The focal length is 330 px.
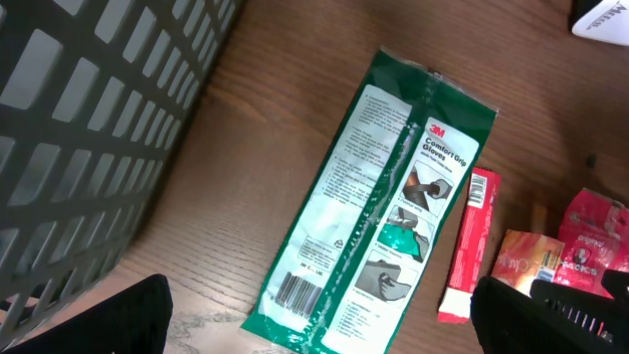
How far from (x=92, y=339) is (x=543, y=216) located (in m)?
0.389

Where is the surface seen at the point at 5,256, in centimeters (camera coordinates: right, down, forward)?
(-12.4, 3.2, 13.1)

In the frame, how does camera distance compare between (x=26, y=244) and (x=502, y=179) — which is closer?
(x=26, y=244)

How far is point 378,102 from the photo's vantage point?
0.319 metres

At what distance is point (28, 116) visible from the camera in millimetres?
113

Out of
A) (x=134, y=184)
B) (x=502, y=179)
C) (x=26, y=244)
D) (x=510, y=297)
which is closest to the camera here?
(x=510, y=297)

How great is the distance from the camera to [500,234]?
1.081 ft

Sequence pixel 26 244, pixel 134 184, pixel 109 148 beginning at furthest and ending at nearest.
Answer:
pixel 134 184 > pixel 109 148 > pixel 26 244

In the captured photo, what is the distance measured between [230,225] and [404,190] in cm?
17.0

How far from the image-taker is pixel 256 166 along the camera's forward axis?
319 mm

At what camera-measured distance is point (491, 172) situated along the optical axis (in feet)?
1.076

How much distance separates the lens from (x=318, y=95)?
0.326 metres

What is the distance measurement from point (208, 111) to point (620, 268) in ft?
1.356

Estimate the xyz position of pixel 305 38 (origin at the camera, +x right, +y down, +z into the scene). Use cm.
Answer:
(-0.9, -13.9, 32.8)

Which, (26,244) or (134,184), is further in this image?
(134,184)

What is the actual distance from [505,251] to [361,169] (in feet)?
0.537

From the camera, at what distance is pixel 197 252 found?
313 millimetres

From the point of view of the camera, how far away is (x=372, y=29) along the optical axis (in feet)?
1.091

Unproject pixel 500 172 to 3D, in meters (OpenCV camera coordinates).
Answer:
(0.193, -0.005, 0.333)

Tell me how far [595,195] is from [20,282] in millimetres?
423

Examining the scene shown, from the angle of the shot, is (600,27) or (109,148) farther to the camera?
(600,27)

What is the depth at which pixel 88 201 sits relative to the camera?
0.573ft

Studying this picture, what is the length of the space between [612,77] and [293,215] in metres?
0.373
